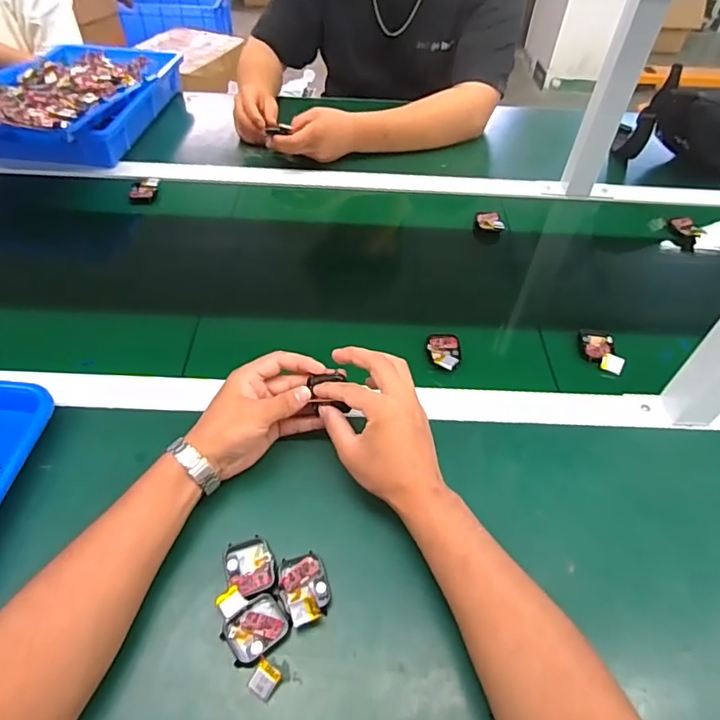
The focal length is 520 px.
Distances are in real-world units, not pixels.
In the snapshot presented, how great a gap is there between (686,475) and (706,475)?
20 mm

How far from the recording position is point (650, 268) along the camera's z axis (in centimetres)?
101.4

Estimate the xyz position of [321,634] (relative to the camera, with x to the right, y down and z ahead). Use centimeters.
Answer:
(-3.0, 21.1, 39.6)

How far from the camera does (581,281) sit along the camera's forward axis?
113.0 centimetres

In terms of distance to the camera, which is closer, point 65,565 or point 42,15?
point 65,565

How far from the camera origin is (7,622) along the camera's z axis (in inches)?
13.00

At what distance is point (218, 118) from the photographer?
3.416ft

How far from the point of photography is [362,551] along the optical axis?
43.4 cm

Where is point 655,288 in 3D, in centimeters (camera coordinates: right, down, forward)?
(58.4, -14.1, 101.9)

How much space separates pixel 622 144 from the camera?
85.1 cm

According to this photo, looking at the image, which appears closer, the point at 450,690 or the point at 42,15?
the point at 450,690

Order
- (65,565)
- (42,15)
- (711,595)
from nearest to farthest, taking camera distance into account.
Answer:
(65,565), (711,595), (42,15)

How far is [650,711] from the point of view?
14.64 inches

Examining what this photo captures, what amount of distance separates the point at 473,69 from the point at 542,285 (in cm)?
38.6

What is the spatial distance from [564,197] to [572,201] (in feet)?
0.097

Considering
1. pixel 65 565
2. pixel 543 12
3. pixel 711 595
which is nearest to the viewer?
pixel 65 565

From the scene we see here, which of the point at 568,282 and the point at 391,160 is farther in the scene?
the point at 568,282

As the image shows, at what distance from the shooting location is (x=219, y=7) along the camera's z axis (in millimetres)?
2390

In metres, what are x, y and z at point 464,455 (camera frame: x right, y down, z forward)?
(0.103, 0.094, 0.506)

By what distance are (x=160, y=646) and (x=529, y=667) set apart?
26.1 cm

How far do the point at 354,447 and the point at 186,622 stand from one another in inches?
7.22

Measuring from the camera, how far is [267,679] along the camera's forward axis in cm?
36.6

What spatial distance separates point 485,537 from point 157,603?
0.256m
